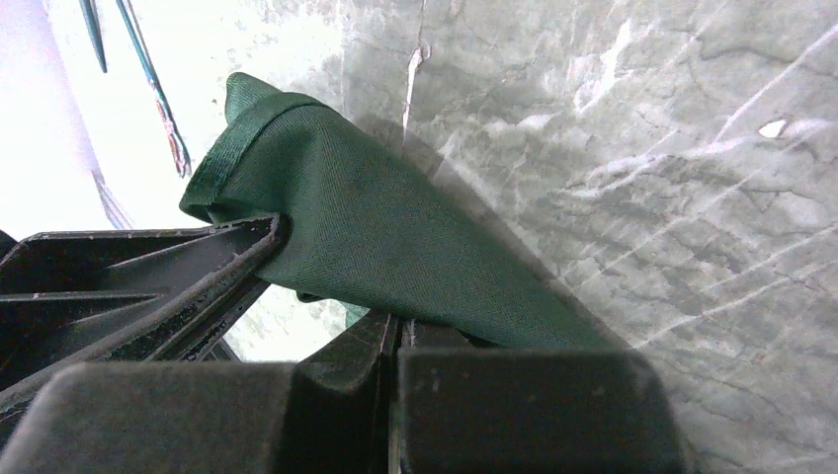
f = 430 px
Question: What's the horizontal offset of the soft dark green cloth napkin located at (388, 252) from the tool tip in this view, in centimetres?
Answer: Left by 0.5 cm

